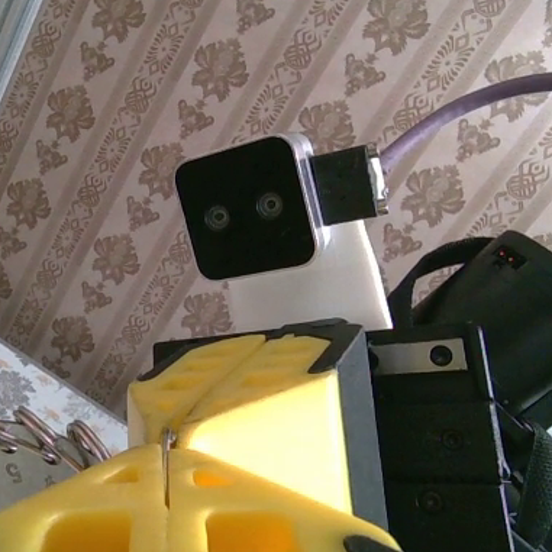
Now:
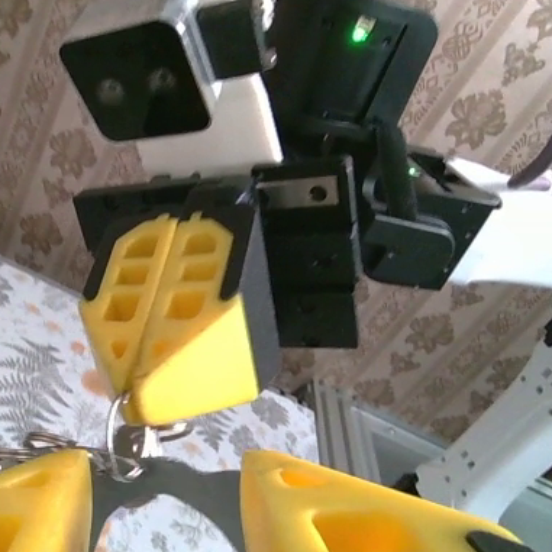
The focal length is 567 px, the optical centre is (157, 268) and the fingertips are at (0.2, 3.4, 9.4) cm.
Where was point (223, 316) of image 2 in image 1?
[310, 383]
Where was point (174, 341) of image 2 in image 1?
[241, 398]
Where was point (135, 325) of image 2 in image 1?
[194, 393]
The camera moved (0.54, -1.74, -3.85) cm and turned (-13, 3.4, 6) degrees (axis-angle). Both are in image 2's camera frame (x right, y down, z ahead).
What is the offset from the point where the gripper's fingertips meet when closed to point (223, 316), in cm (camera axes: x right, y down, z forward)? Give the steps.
In image 1: (310, 383)
Lens distortion: small
Without the rotation = (310, 383) rotated by (13, -3.4, -6) degrees = (276, 238)
Disparity in y = 238 − 316 = -78 px
Pixels from centre = 238 − 268 = -30 px
Depth = (focal length × move down − pixels from centre × move ahead) ÷ disparity = (567 × (-1.74) − (-30) × (-3.85)) ÷ (-78) = (-986.58 − 115.5) ÷ (-78) = -1102.08 ÷ (-78) = 14.1 cm
Right of the camera = (x − centre x) × depth ÷ focal length = (223 − 157) × 14.1 ÷ 567 = 1.6 cm
Down from the camera = (y − centre y) × depth ÷ focal length = (316 − 268) × 14.1 ÷ 567 = 1.2 cm
Offset = (right, down, depth) − fingertips = (1.6, 1.2, 14.1) − (0.2, 3.4, 9.4) = (1.4, -2.2, 4.7) cm
If I closed now, would that point be between the fingertips? no
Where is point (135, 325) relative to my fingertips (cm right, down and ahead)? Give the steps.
In image 1: (194, 393)
Lens distortion: small
Without the rotation = (194, 393) rotated by (13, -3.4, -6) degrees = (166, 260)
Disparity in y = 260 − 325 = -65 px
Pixels from centre = 260 − 268 = -8 px
Depth = (focal length × move down − pixels from centre × move ahead) ÷ disparity = (567 × (-1.74) − (-8) × (-3.85)) ÷ (-65) = (-986.58 − 30.8) ÷ (-65) = -1017.38 ÷ (-65) = 15.7 cm
Right of the camera = (x − centre x) × depth ÷ focal length = (135 − 157) × 15.7 ÷ 567 = -0.6 cm
Down from the camera = (y − centre y) × depth ÷ focal length = (325 − 268) × 15.7 ÷ 567 = 1.6 cm
Offset = (right, down, depth) − fingertips = (-0.6, 1.6, 15.7) − (0.2, 3.4, 9.4) = (-0.8, -1.8, 6.3) cm
If I closed now, would that point be between the fingertips? no
